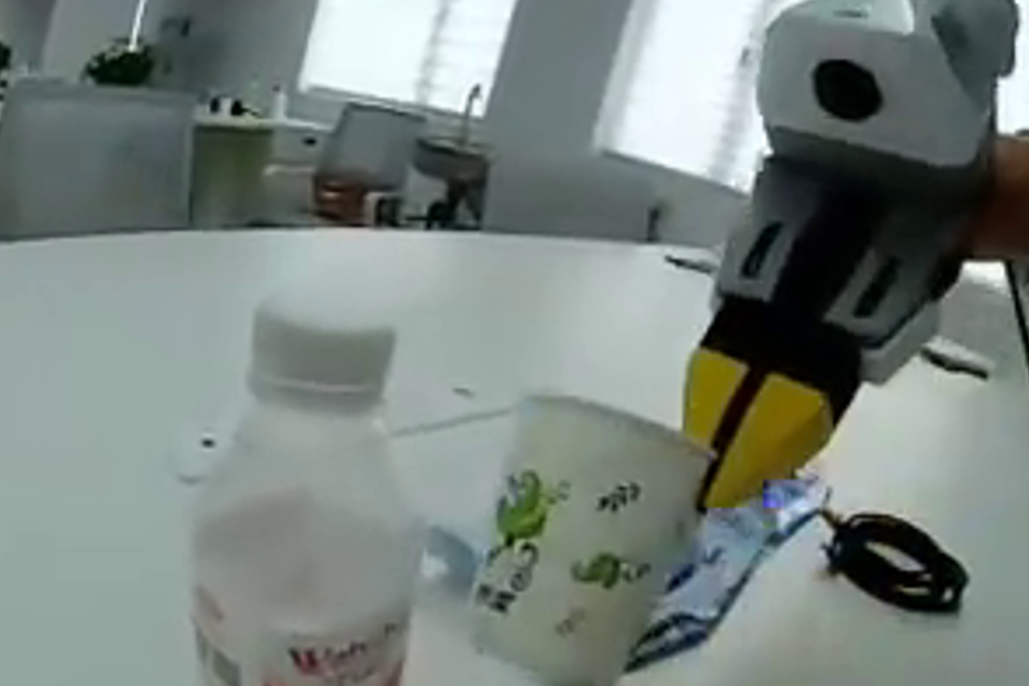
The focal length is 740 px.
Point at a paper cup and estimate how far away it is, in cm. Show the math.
Location: (589, 540)
Edge pixels: (547, 680), (623, 415)
Size in pixels = √((623 − 547)² + (680 − 415)²) = 276 px
Physical size ≈ 8.3 cm
Depth = focal length × physical size / size in pixels = 740 × 8.3 / 276 = 22.3 cm
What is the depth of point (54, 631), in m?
0.238
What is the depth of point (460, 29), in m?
3.218
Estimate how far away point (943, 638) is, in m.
0.438
